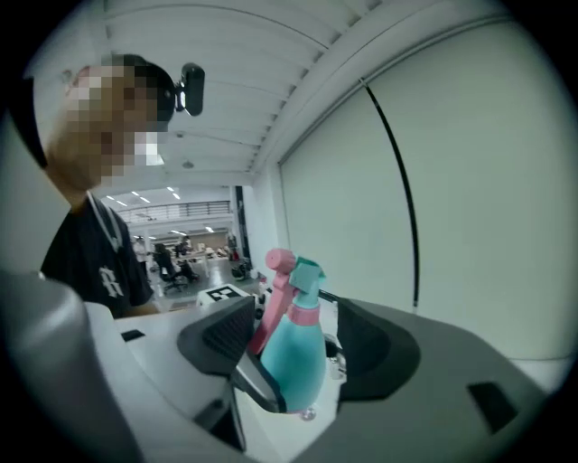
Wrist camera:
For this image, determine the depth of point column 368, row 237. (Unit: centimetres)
Depth: 107.1 cm.
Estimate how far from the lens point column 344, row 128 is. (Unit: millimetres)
About 1065 mm from the camera.
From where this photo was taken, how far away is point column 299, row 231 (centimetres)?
Roughly 200.4 cm from the viewpoint.
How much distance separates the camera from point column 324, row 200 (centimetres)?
The depth is 146.7 cm.
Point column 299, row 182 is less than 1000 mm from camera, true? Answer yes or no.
no
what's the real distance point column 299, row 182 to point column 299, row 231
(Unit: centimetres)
I'd say 70.2 cm.
